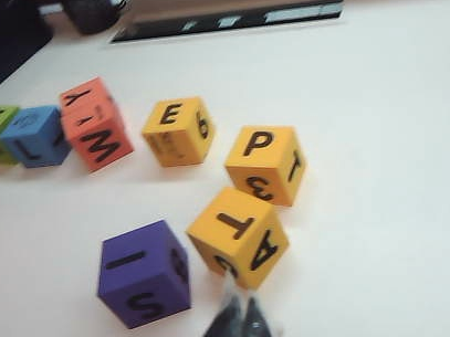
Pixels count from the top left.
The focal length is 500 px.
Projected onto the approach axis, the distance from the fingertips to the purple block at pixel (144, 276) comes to 7.1 inches.
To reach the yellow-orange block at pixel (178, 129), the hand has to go left.
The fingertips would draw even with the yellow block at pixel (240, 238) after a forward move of 7.8 inches.
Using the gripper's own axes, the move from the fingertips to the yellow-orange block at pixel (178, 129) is 4.1 inches to the left, 7.2 inches down and 13.4 inches forward.
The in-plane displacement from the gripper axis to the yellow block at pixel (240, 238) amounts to 1.2 inches to the left and 7.2 inches down.
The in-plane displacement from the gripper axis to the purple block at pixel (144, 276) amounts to 3.9 inches to the left and 8.0 inches down.
